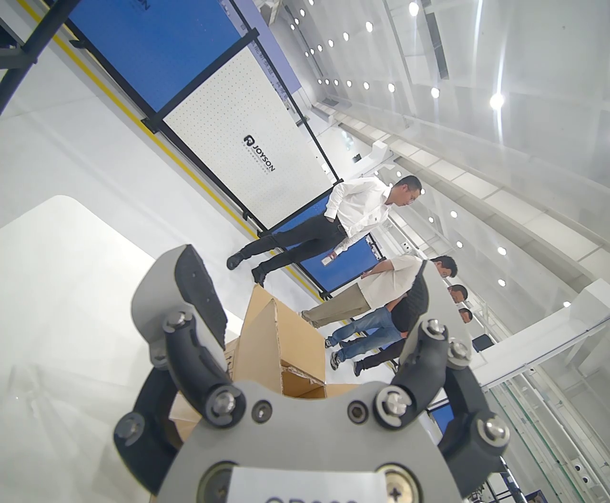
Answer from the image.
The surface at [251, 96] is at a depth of 201 centimetres.
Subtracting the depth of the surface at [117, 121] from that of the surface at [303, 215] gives 113 centimetres.
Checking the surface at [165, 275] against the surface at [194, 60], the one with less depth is the surface at [165, 275].
